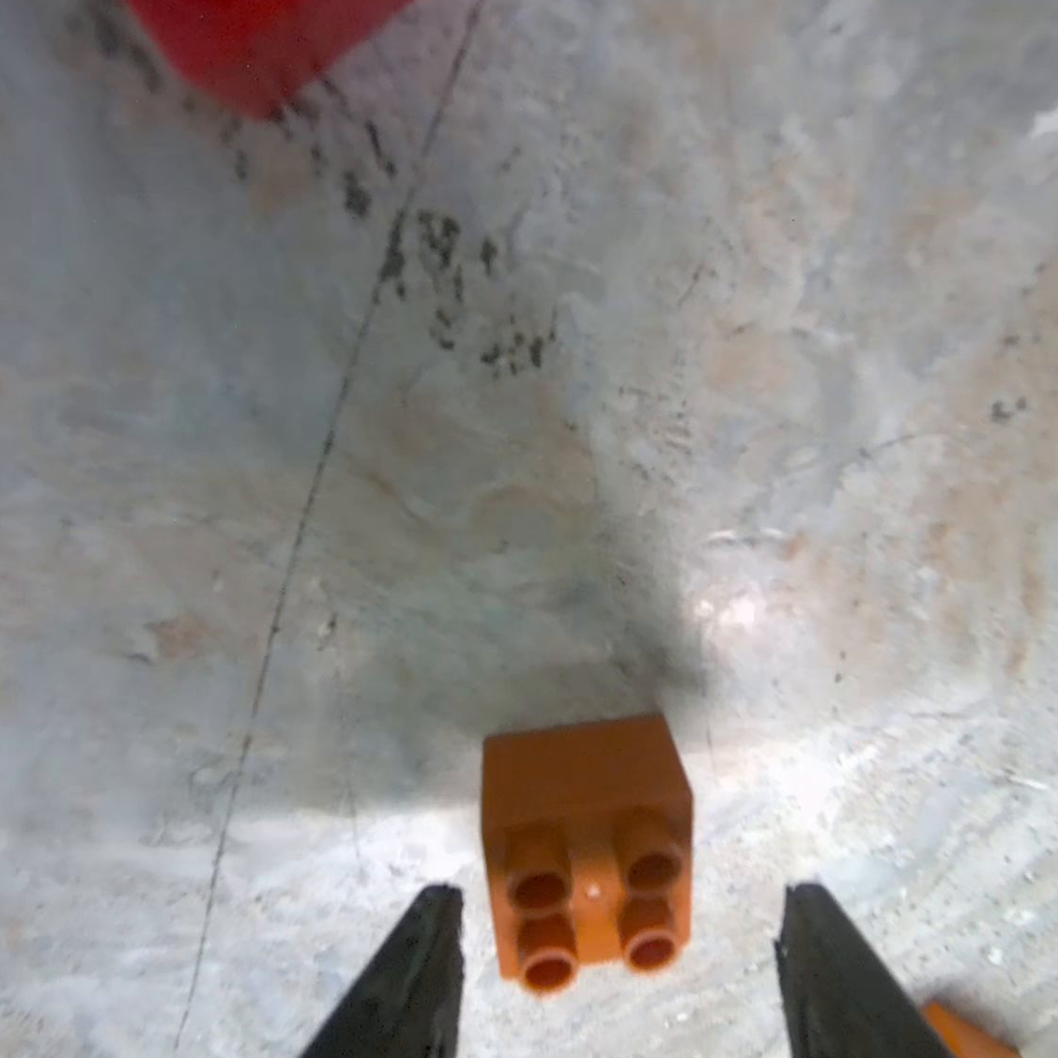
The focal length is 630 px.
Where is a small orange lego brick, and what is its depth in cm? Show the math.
Pixel: (585, 789)
Opposite edges: (487, 869), (691, 841)
Span in pixels = √((691 − 487)² + (869 − 841)²) = 206 px
Real span ≈ 3.0 cm
Depth = focal length × real span ÷ span in pixels = 630 × 3.0 ÷ 206 = 9.2 cm
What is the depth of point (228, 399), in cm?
8.1
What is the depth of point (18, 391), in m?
0.076
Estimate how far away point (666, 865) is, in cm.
9.5
